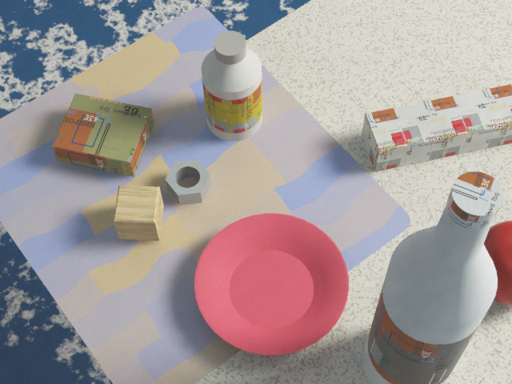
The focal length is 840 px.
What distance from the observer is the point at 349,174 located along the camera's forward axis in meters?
0.852

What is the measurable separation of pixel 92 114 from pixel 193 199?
0.139 metres

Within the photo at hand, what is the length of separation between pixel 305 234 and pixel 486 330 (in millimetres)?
187

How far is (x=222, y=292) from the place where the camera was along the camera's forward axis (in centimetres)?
78.1

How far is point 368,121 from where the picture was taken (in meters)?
0.839

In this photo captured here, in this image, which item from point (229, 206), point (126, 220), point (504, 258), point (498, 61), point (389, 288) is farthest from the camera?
point (498, 61)

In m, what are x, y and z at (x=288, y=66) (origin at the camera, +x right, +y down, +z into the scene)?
(0.035, -0.137, 0.923)

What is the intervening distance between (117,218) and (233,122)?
15.4 cm

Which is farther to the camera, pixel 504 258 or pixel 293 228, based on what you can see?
pixel 293 228

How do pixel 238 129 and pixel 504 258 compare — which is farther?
pixel 238 129

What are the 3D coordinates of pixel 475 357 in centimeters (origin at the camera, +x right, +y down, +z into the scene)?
(19.6, 14.8, 75.5)

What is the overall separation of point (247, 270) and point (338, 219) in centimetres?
10.5

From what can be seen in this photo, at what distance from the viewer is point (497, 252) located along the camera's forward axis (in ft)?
2.413

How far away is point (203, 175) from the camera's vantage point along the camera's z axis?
830 mm

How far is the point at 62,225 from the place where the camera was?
82.8 cm

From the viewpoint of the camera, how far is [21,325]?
167.3cm

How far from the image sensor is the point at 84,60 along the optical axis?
2.008 meters
